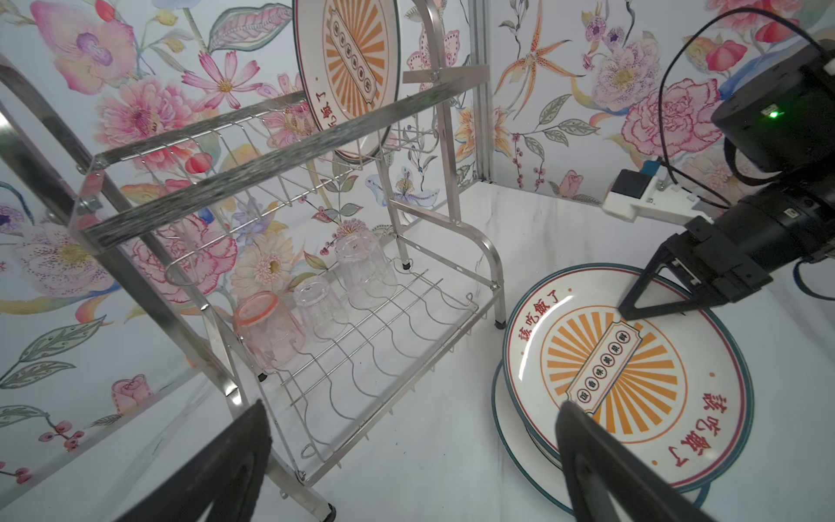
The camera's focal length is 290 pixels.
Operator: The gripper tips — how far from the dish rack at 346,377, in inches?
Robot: That's about 14.7 inches.
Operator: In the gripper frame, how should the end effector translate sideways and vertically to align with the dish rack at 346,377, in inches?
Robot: In the gripper's own frame, pointing the fingers straight at the dish rack at 346,377 calls for a shift of 3.7 inches to the left and 10.2 inches down.
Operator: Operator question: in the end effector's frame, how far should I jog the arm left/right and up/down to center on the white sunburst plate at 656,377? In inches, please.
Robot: The gripper should go 9.5 inches to the right and 5.6 inches down.
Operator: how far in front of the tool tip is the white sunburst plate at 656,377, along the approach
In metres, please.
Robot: Estimated 0.142 metres.
